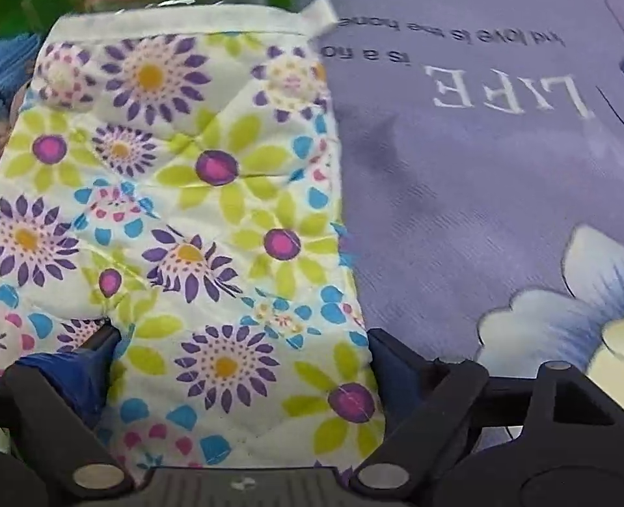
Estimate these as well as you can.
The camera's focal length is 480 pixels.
The distance from the camera to the point at (276, 384) is 10.5 cm.
By my estimate, the point at (4, 81) is 22.5 cm from the camera.
The camera depth at the point at (422, 208) is 18.8 cm.
Relative to the camera, the point at (499, 355) sits at a depth of 14.7 cm.
From the point at (276, 384) to the point at (12, 256) it is 7.6 cm.
The Euclidean distance from the point at (499, 355) to the point at (157, 406) measures 10.5 cm.
Between the point at (157, 406) and the point at (243, 113), the one lying at greater depth is the point at (243, 113).
